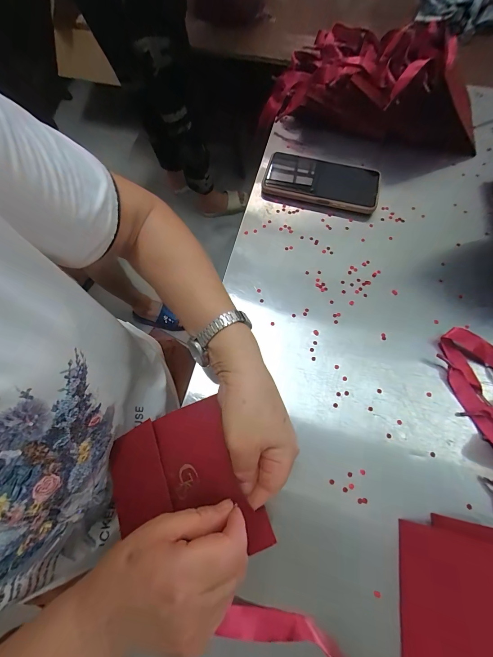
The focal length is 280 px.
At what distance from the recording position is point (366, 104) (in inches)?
16.13

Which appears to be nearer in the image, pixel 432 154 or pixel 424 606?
pixel 424 606

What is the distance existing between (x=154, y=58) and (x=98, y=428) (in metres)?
0.98

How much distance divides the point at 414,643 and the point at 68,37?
2033 mm

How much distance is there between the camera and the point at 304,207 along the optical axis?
1.343 feet

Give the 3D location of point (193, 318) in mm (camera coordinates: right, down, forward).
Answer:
(-51, -10, 269)

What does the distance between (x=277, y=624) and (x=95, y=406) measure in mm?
240

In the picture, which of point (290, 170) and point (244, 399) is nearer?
point (244, 399)

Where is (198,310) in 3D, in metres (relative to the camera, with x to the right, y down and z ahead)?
(-0.045, -0.017, 0.261)

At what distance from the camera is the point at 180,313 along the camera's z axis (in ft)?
0.90

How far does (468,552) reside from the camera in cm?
23.5

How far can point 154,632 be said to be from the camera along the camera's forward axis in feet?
0.55

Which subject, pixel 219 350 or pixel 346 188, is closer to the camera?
pixel 219 350

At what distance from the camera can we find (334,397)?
1.018 ft

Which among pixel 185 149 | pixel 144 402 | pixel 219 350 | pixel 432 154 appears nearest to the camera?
pixel 219 350

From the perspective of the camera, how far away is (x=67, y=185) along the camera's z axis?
20.3 centimetres

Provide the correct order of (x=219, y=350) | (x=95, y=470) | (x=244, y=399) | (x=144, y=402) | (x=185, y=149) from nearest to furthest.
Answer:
(x=244, y=399) → (x=219, y=350) → (x=95, y=470) → (x=144, y=402) → (x=185, y=149)

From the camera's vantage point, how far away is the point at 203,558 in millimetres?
175

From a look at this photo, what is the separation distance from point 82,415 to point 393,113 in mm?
561

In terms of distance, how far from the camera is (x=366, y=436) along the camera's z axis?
0.975 feet

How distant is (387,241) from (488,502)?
31.2 centimetres

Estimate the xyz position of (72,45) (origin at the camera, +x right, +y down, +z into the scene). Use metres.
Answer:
(-0.764, -1.247, 1.234)

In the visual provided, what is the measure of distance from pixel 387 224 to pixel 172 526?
427 millimetres
